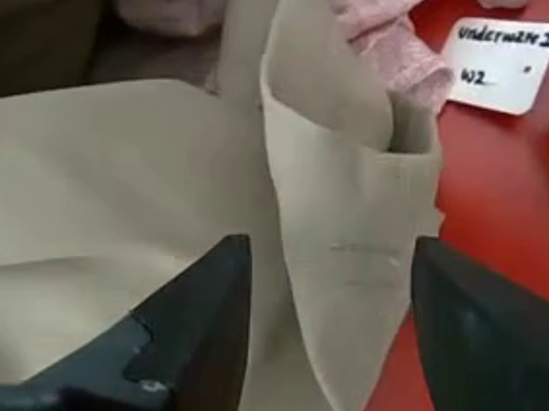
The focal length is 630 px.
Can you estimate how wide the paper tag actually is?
39 millimeters.
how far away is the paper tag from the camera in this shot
232 millimeters.
